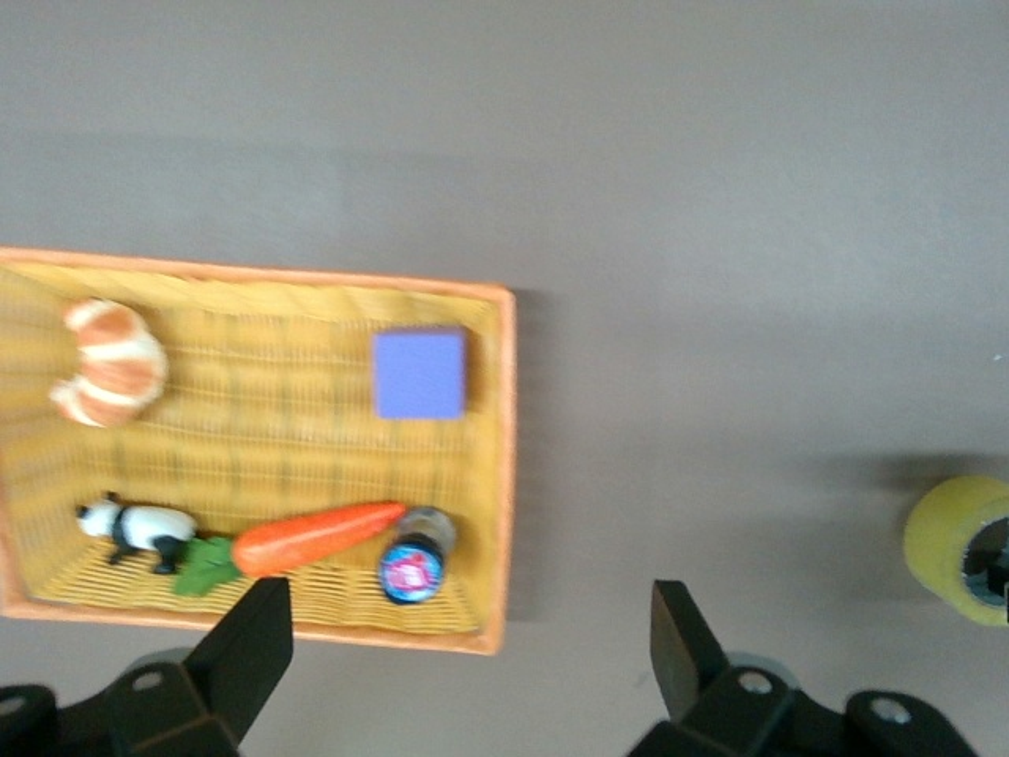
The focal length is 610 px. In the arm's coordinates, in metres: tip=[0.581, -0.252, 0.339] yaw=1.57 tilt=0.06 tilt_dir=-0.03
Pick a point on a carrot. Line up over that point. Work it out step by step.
Carrot: pixel (316, 538)
Where the gripper would land: (496, 413)
Error right in the picture ≈ -0.149 m
Error up in the picture ≈ -0.107 m
Picture right, in the arm's axes = (cos(yaw), sin(yaw)) = (cos(1.57), sin(1.57)) = (0.001, 1.000)
Picture up, in the arm's axes = (-sin(yaw), cos(yaw)) = (-1.000, 0.001)
Move = error right · picture right + error up · picture up = -0.149 · (0.001, 1.000) + (-0.107) · (-1.000, 0.001) = (0.107, -0.149) m
Target = tip + move = (0.581, -0.252) + (0.107, -0.149) = (0.688, -0.401) m
Length of the move = √(0.107² + (-0.149)²) = 0.183 m
Lined up already (within 0.02 m)? 0.183 ≥ 0.02, so no
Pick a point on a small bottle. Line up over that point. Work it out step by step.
Small bottle: pixel (415, 568)
Where the gripper would land: (496, 413)
Error right in the picture ≈ -0.060 m
Error up in the picture ≈ -0.107 m
Picture right, in the arm's axes = (cos(yaw), sin(yaw)) = (cos(1.57), sin(1.57)) = (0.001, 1.000)
Picture up, in the arm's axes = (-sin(yaw), cos(yaw)) = (-1.000, 0.001)
Move = error right · picture right + error up · picture up = -0.060 · (0.001, 1.000) + (-0.107) · (-1.000, 0.001) = (0.107, -0.060) m
Target = tip + move = (0.581, -0.252) + (0.107, -0.060) = (0.688, -0.312) m
Length of the move = √(0.107² + (-0.060)²) = 0.123 m
Lined up already (within 0.02 m)? 0.123 ≥ 0.02, so no
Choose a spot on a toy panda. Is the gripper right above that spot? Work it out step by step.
Toy panda: pixel (139, 527)
Where the gripper would land: (496, 413)
Error right in the picture ≈ -0.292 m
Error up in the picture ≈ -0.095 m
Picture right, in the arm's axes = (cos(yaw), sin(yaw)) = (cos(1.57), sin(1.57)) = (0.001, 1.000)
Picture up, in the arm's axes = (-sin(yaw), cos(yaw)) = (-1.000, 0.001)
Move = error right · picture right + error up · picture up = -0.292 · (0.001, 1.000) + (-0.095) · (-1.000, 0.001) = (0.095, -0.292) m
Target = tip + move = (0.581, -0.252) + (0.095, -0.292) = (0.676, -0.544) m
Length of the move = √(0.095² + (-0.292)²) = 0.307 m
Lined up (within 0.02 m)? 0.307 ≥ 0.02, so no
